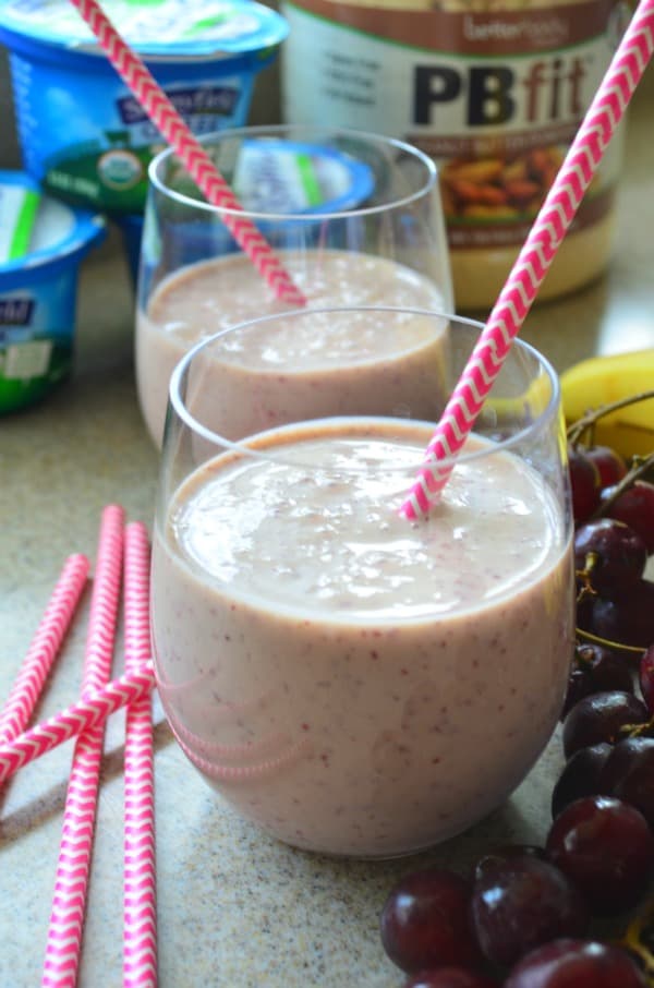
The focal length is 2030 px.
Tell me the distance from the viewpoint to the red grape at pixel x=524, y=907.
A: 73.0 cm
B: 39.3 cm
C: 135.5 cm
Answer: B
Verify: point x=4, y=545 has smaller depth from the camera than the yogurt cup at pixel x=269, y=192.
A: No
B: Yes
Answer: B
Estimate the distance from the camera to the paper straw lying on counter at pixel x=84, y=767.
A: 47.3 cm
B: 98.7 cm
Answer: A
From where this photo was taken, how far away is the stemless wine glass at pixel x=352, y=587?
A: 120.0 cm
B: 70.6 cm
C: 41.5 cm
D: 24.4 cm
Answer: C
